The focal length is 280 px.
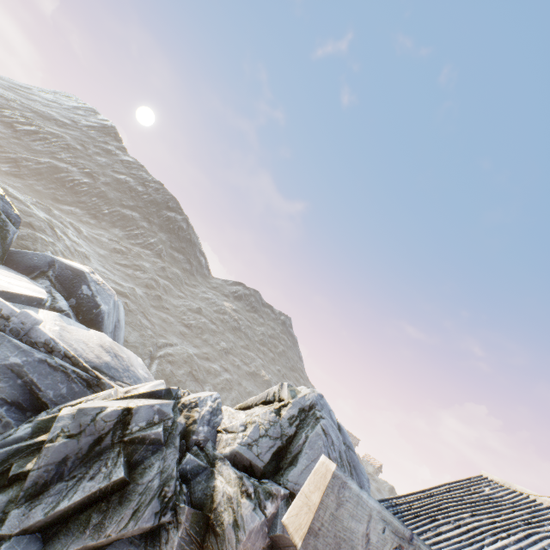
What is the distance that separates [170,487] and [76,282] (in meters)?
17.7

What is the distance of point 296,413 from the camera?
28.7 feet

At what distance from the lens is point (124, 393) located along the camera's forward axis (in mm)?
10359

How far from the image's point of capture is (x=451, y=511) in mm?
8031

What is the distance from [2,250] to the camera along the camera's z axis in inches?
683

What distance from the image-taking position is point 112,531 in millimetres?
5949

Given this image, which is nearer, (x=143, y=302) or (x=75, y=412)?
(x=75, y=412)

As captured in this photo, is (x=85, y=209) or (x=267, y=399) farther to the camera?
(x=85, y=209)

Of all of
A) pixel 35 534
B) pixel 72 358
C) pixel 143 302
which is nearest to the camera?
pixel 35 534

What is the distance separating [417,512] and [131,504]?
7.86 metres

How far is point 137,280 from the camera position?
186ft

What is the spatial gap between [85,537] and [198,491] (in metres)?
2.44

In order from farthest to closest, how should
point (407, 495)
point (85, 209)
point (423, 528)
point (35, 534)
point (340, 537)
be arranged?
point (85, 209)
point (407, 495)
point (423, 528)
point (35, 534)
point (340, 537)

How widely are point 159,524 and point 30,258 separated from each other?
20.0m

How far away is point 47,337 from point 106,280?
36.4 metres

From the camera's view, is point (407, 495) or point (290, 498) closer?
point (290, 498)

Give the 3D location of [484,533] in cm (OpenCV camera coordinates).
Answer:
(543, 671, 714)

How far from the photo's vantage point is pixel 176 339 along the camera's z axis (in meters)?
48.0

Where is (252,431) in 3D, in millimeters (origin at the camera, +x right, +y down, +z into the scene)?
(-672, 4629, 8117)

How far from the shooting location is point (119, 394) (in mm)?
10305

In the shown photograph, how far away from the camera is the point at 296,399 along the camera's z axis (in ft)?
30.2

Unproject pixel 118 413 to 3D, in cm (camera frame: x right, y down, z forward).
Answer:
(-443, 392, 777)

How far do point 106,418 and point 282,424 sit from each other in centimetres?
498
